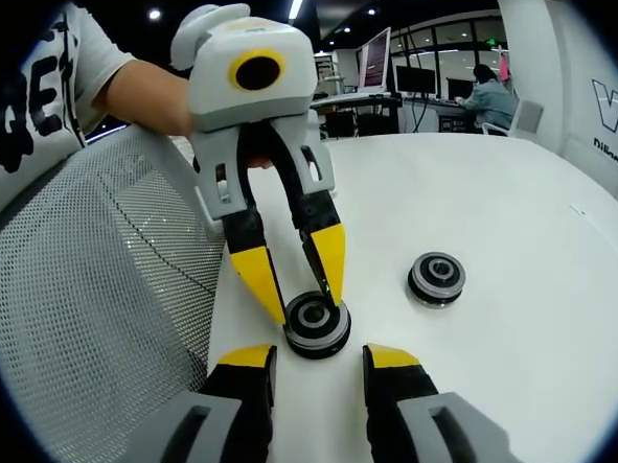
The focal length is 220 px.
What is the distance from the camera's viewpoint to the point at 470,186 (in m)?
0.265

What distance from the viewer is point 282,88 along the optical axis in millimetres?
107

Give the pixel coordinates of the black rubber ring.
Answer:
(318, 352)

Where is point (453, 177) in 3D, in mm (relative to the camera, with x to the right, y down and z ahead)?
(232, -91, 296)

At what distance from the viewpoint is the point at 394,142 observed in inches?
18.77

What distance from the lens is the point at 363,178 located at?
32.4 centimetres

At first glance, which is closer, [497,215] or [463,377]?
[463,377]

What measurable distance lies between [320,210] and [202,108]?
0.093 meters

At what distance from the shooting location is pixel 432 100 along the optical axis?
1625mm

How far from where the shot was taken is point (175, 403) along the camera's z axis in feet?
0.148

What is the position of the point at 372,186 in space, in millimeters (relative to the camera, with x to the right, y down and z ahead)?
(89, -63, 297)

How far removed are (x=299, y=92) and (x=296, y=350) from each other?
0.511 ft

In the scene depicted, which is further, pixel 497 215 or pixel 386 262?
pixel 497 215

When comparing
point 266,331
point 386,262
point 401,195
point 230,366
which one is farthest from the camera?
point 401,195

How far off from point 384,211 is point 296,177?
14.5 cm

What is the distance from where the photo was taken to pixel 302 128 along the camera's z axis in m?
0.137

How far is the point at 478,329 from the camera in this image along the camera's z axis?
4.25 inches

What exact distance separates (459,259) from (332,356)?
137 millimetres
